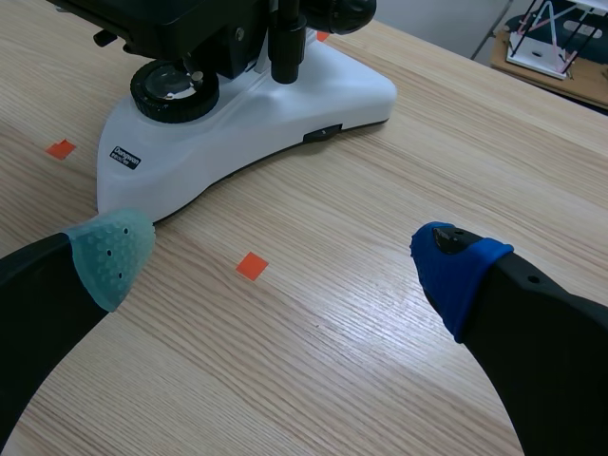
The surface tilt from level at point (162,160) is 23 deg.
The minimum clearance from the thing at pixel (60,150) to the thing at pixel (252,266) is 196 millimetres.
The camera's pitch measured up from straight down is 30 deg.
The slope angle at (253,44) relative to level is 82 deg.
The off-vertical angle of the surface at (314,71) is 83 deg.
